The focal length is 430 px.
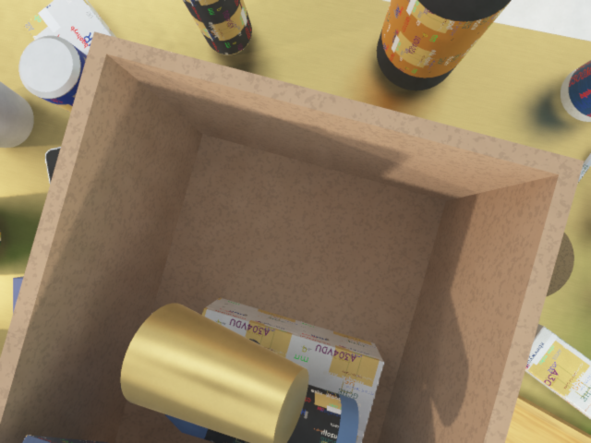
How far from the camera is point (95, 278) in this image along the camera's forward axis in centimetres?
32.6

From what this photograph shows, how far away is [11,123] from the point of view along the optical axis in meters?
0.45

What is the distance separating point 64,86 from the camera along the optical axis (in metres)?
0.35

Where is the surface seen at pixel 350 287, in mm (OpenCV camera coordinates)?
(60, 72, 465)

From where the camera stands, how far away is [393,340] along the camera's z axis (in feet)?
1.51

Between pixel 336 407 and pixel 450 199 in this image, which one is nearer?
pixel 336 407

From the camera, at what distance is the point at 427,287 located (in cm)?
44.0

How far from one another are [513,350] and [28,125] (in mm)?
520

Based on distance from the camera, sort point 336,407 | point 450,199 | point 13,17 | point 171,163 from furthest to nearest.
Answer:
point 13,17, point 450,199, point 171,163, point 336,407

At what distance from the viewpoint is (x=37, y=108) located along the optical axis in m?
0.49

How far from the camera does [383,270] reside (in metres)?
0.46

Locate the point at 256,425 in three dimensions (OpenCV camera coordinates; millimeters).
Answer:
(-23, 118, 247)

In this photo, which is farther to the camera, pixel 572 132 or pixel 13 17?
pixel 13 17

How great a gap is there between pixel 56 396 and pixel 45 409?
0.01 metres

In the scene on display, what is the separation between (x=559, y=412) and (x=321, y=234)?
314 millimetres

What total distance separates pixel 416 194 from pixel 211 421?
312 millimetres

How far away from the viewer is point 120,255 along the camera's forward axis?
0.36 metres

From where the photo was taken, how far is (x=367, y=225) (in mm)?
465

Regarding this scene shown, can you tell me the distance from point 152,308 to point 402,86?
368mm

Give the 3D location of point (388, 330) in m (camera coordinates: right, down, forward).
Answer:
(0.100, 0.118, 0.461)

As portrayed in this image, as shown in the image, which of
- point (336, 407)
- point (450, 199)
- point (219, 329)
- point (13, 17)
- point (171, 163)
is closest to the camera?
point (219, 329)

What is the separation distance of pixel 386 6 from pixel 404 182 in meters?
0.21

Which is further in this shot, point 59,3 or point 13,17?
point 13,17
